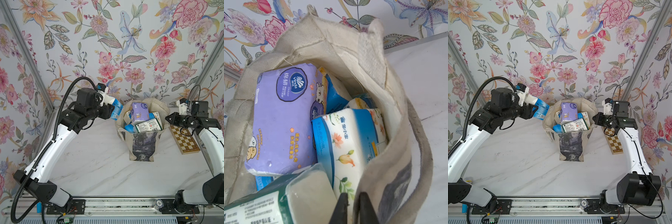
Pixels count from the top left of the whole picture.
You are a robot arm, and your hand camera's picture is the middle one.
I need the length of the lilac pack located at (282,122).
Roughly 13.2cm.

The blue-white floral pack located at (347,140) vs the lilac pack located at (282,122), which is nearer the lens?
The blue-white floral pack.

